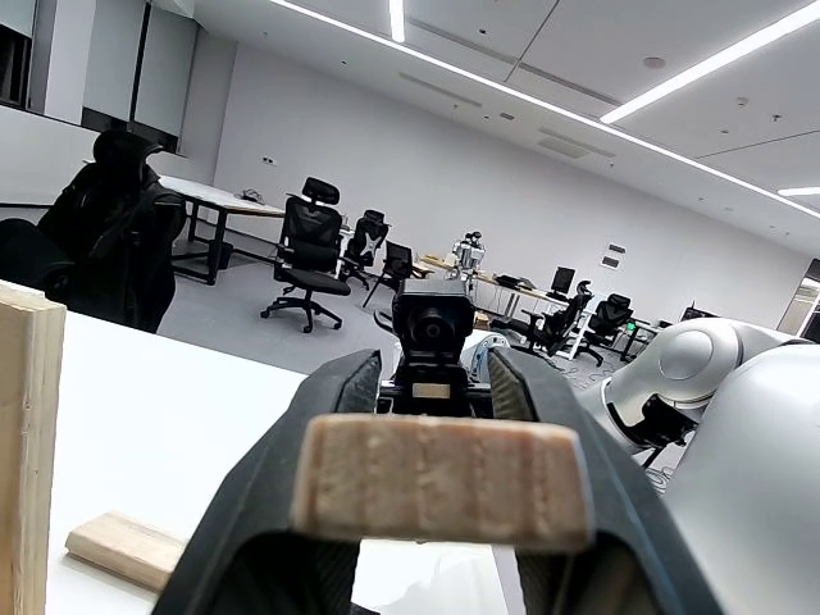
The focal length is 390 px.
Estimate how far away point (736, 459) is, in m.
0.24
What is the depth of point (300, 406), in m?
0.07
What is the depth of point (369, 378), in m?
0.09
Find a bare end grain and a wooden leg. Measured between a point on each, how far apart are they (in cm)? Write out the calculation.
Bare end grain: at (377, 477), depth ≈ 5.3 cm
Wooden leg: at (32, 320), depth ≈ 16.6 cm
Difference in the image plane ≈ 16.4 cm
Depth difference = 16.6 − 5.3 = 11.3 cm
Distance = √(difference in the image plane² + depth difference²) = √(16.4² + 11.3²) = 19.9 cm
